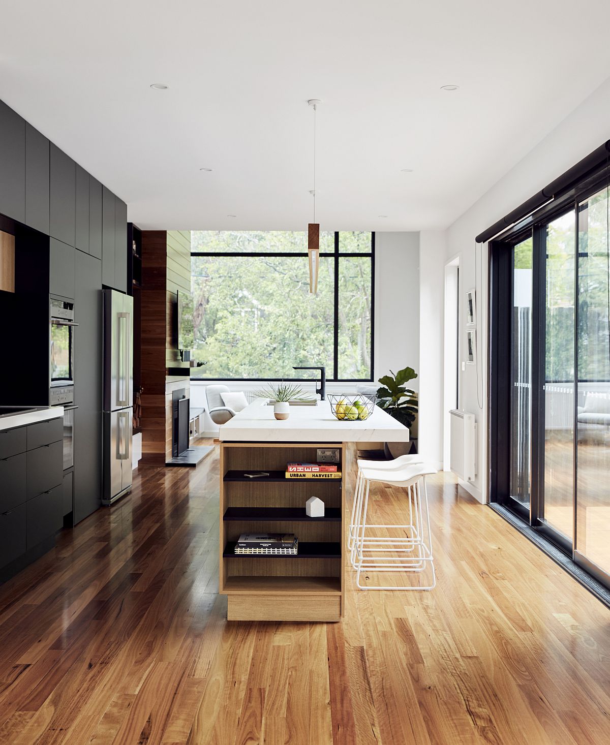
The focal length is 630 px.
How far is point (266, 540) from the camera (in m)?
3.029
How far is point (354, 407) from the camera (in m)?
3.240
